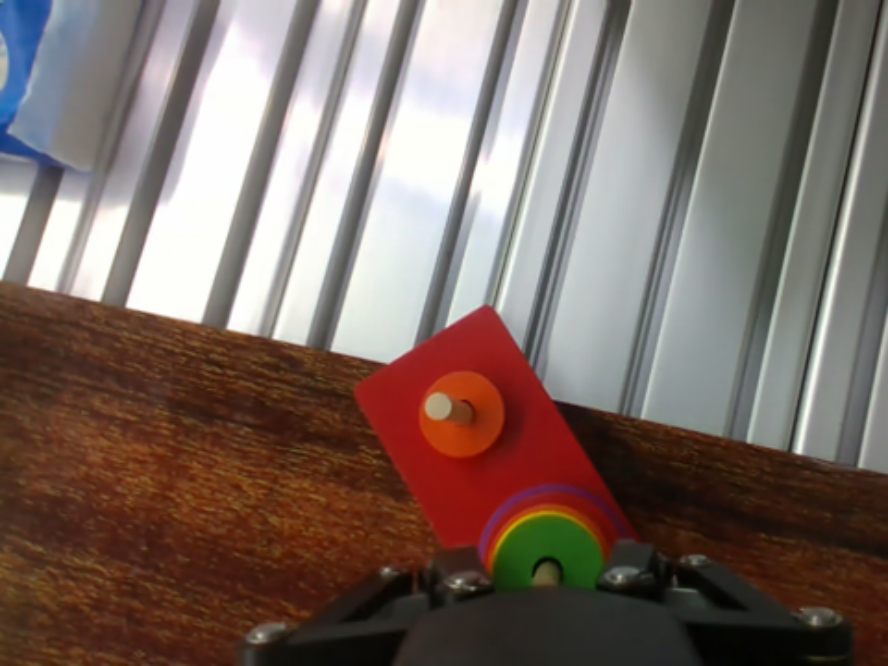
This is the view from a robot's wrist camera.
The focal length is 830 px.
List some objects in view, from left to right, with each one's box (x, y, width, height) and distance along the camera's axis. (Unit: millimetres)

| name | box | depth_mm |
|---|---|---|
| red board with pegs | [355, 307, 278, 259] | 272 |
| orange ring | [418, 372, 87, 87] | 283 |
| green ring | [494, 514, 109, 76] | 255 |

